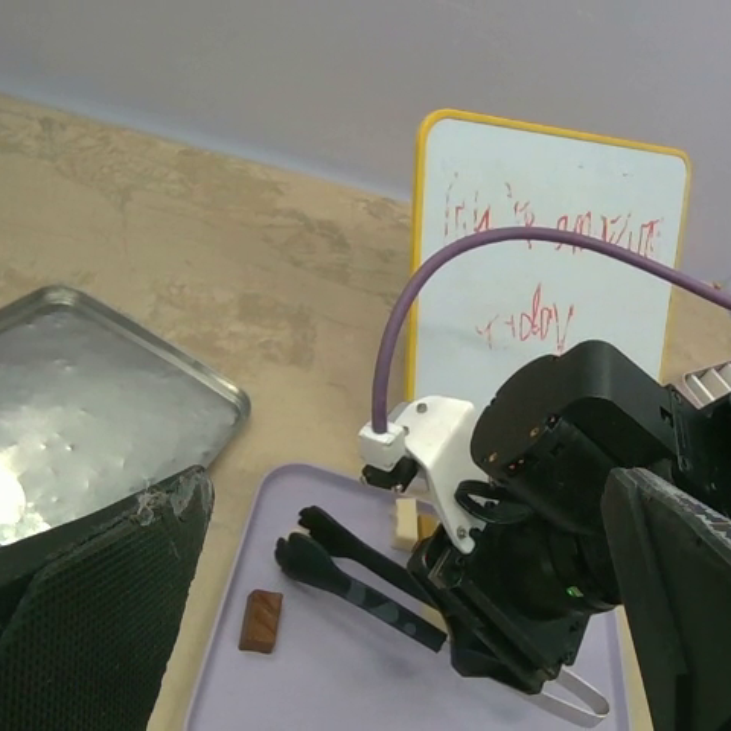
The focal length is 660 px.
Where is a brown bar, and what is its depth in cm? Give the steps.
Location: (264, 602)
Edge pixels: (256, 651), (266, 591)
Span in the image = sqrt((266 - 256)**2 + (651 - 591)**2) = 61 px
Physical span ~ 3.5 cm
Distance = focal length * physical span / span in the image = 660 * 3.5 / 61 = 37.9 cm
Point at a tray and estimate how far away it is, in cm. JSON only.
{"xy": [49, 410], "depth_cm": 43.9}
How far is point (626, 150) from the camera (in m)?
0.589
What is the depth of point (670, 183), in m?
0.644
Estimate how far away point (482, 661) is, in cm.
37.7
